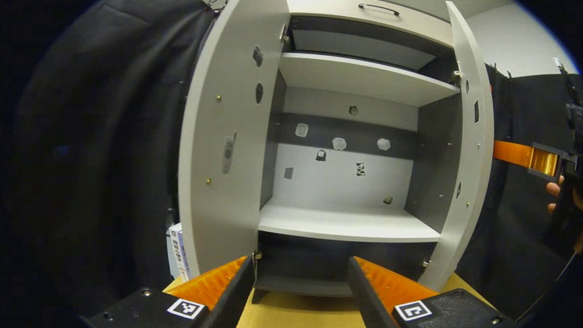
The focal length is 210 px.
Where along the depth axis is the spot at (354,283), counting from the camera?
approximately 11.1 centimetres
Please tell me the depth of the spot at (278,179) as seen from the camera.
approximately 68.6 centimetres
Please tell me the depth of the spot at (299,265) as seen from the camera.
approximately 50.1 centimetres
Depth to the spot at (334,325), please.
approximately 35.4 centimetres
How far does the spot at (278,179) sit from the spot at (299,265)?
approximately 33.1 centimetres
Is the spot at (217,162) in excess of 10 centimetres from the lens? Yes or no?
yes
